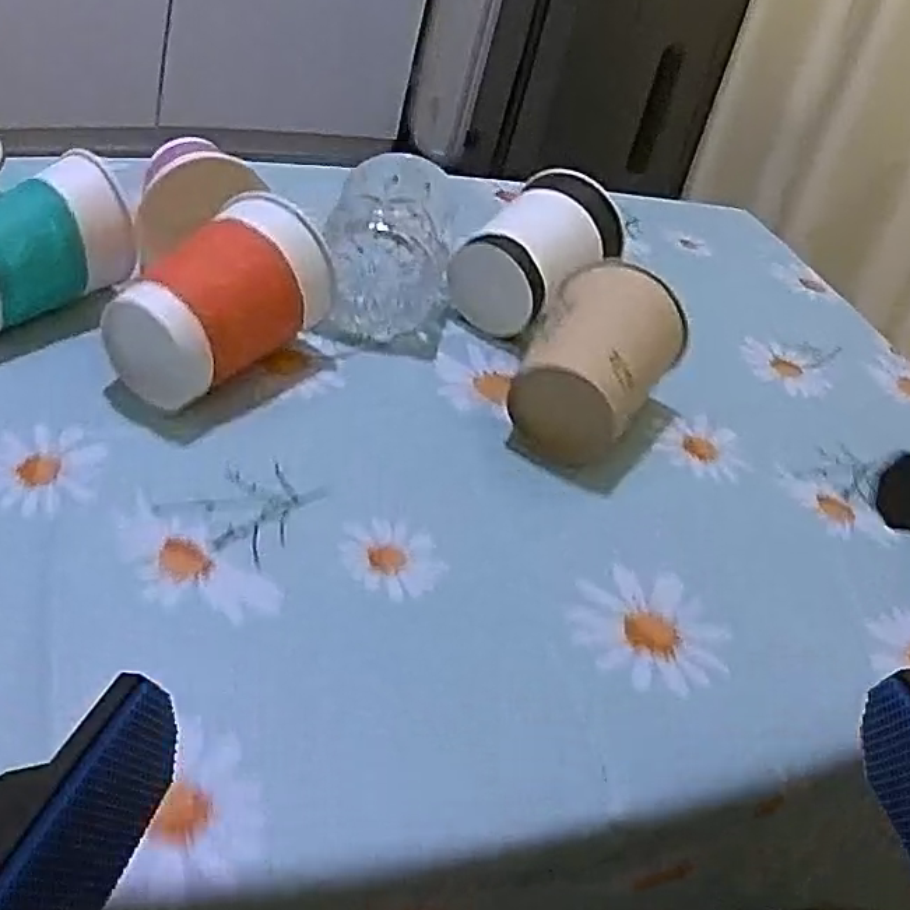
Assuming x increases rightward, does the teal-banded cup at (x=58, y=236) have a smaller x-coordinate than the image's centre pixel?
yes
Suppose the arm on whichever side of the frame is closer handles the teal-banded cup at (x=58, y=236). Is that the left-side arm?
yes
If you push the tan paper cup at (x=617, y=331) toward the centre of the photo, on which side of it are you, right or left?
right
